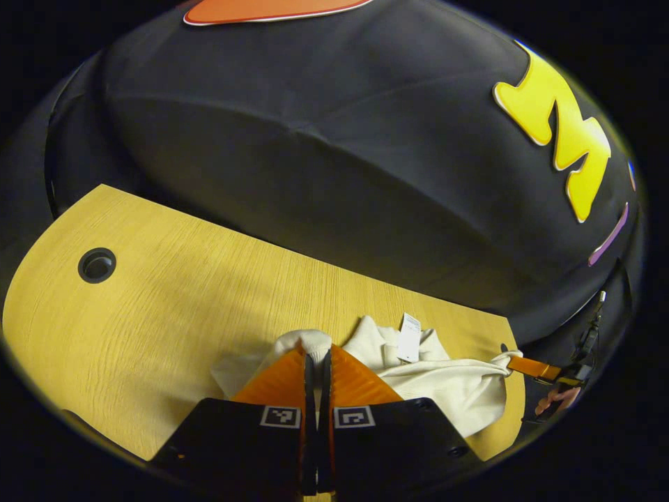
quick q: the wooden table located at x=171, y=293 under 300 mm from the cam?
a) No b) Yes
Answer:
b)
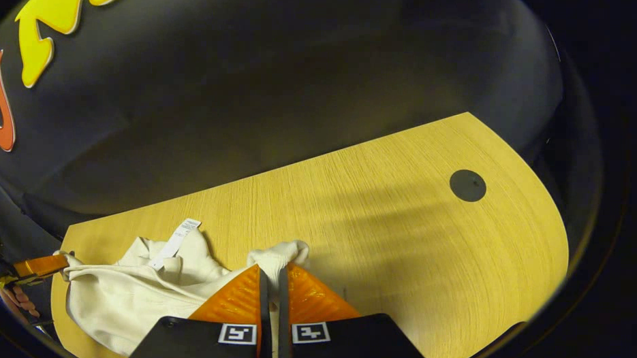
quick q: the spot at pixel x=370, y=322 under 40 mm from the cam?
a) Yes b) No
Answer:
b)
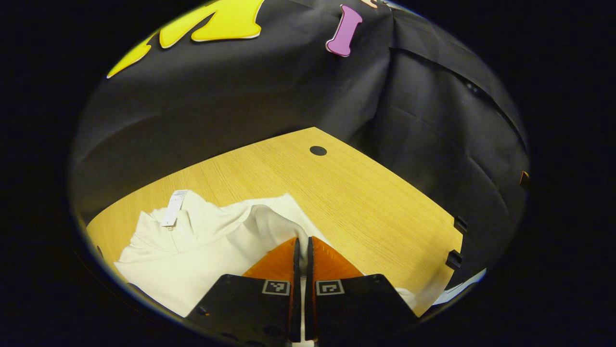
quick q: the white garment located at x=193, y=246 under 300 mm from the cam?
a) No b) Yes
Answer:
b)
